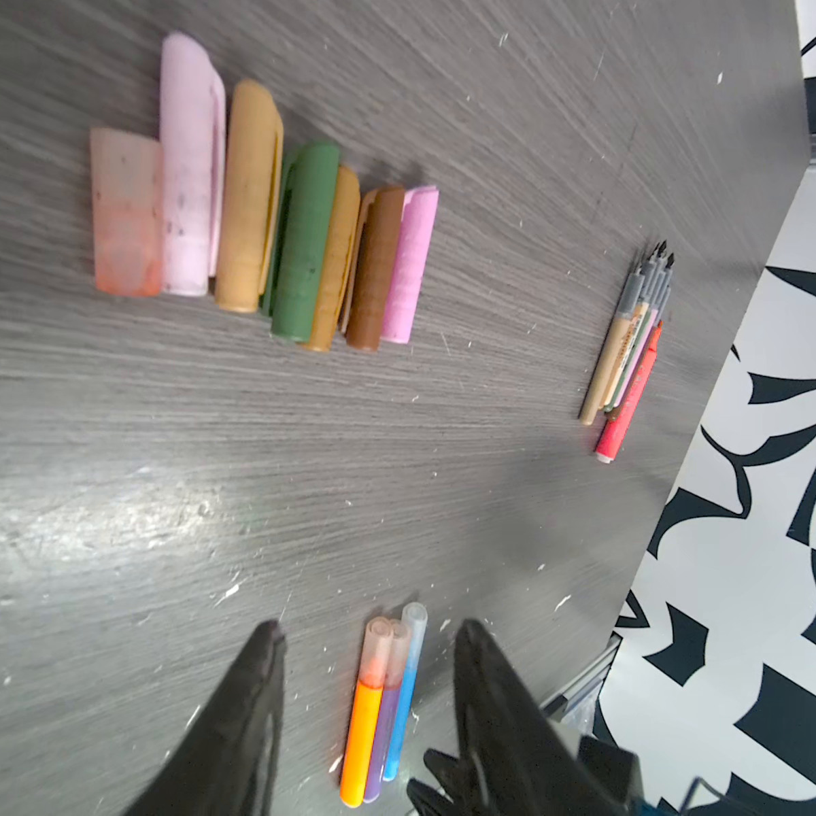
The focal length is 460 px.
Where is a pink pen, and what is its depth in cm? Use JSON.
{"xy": [193, 97], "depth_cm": 11.5}
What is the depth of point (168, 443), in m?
0.15
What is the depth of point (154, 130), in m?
0.12
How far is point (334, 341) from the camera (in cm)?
18.3
